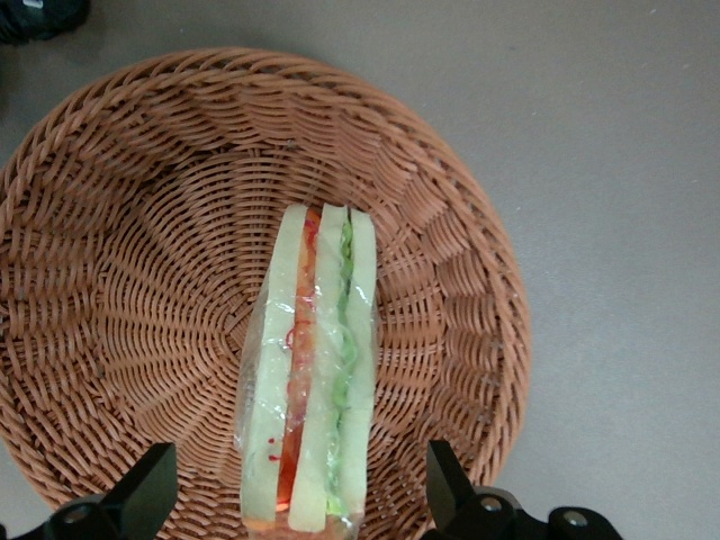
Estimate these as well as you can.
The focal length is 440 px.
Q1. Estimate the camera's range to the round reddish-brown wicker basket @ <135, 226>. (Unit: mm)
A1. 258 millimeters.

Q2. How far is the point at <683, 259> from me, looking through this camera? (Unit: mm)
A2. 250 millimeters.

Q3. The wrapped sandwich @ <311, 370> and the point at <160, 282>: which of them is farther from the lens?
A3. The point at <160, 282>.

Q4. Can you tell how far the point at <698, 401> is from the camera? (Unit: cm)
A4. 26.3 centimeters.

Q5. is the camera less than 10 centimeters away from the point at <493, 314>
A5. No.

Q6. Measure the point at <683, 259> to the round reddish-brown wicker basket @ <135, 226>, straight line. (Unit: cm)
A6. 32.1 centimeters.

